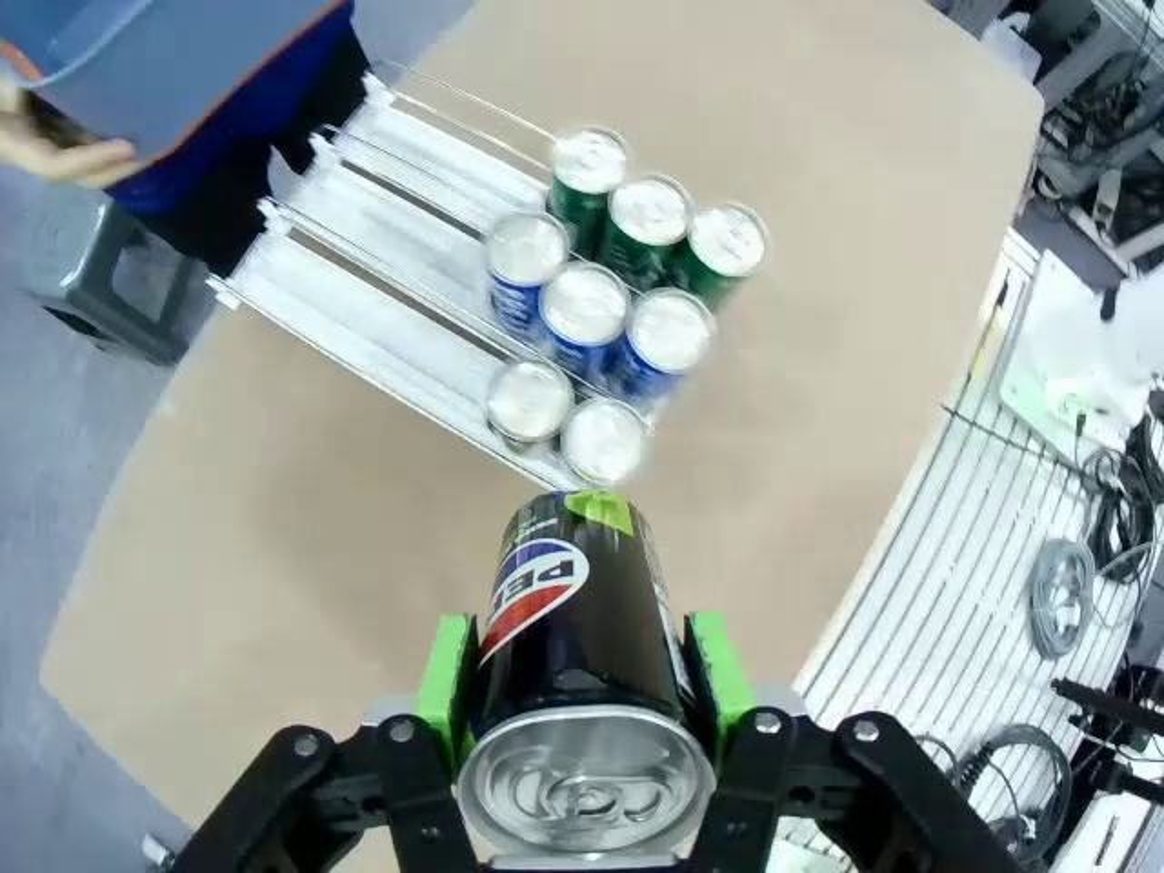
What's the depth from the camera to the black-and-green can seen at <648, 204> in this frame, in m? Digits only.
0.394
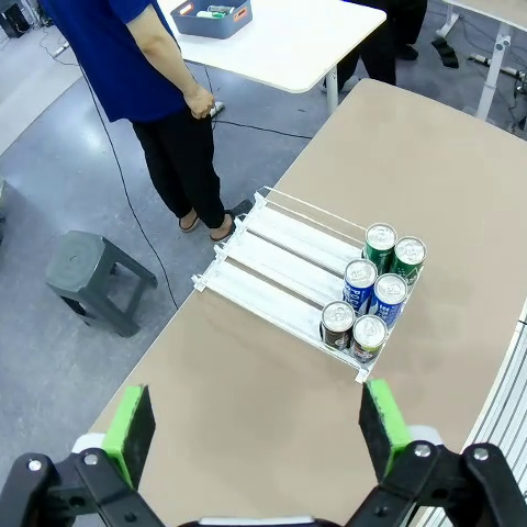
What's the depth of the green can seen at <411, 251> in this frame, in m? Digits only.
0.599
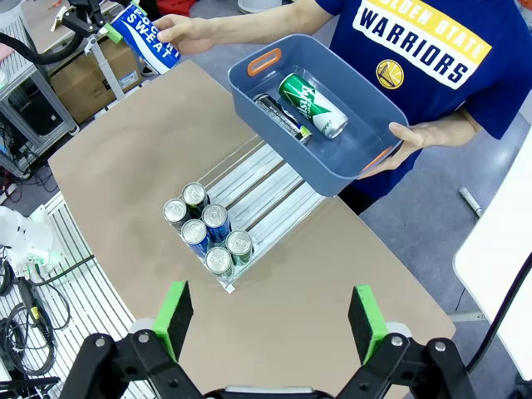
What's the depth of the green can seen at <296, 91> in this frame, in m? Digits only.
0.510
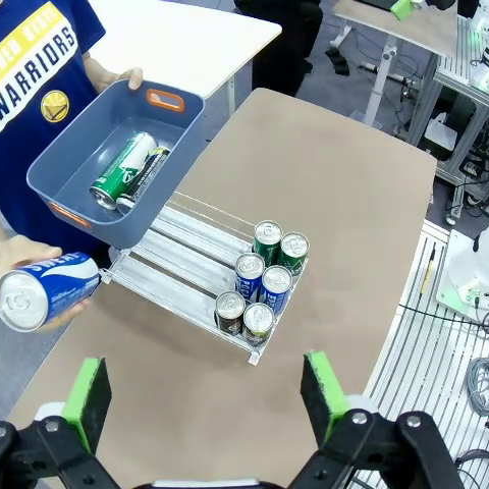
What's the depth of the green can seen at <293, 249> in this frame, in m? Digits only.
0.636
